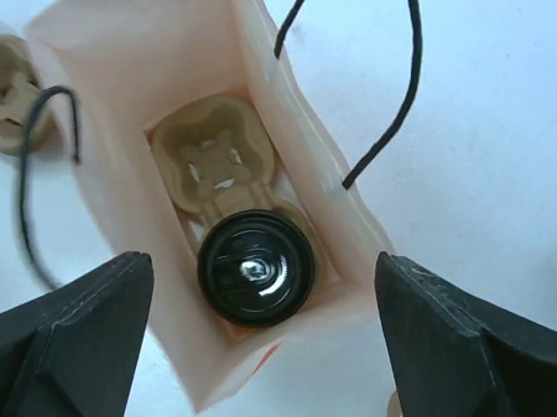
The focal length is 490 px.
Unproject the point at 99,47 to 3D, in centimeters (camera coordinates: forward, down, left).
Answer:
(28.1, -9.6, 10.7)

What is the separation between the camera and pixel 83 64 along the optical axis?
285 millimetres

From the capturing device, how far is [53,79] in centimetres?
25.2

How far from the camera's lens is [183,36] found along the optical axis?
317 millimetres

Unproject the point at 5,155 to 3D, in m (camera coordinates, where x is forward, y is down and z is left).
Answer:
(0.500, -0.056, 0.288)

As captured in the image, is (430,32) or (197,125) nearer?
(197,125)

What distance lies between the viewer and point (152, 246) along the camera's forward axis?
29.6 centimetres

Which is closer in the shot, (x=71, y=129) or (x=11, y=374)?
(x=11, y=374)

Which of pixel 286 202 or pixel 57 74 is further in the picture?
pixel 286 202

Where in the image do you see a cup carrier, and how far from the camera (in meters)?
(214,157), 0.494 meters

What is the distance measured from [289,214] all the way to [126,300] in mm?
337

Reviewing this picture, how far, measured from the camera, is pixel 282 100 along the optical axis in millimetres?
266

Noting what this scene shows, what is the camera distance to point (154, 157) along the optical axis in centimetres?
44.9

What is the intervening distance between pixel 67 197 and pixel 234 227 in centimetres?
22.9

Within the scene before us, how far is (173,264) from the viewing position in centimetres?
33.1

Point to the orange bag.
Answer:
(181, 42)

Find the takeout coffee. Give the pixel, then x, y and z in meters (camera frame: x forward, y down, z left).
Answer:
(254,267), at (0.359, 0.043, 0.018)

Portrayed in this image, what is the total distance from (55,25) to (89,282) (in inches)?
7.71

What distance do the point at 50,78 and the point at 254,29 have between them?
0.369 ft

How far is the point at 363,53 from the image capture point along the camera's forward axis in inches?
20.22
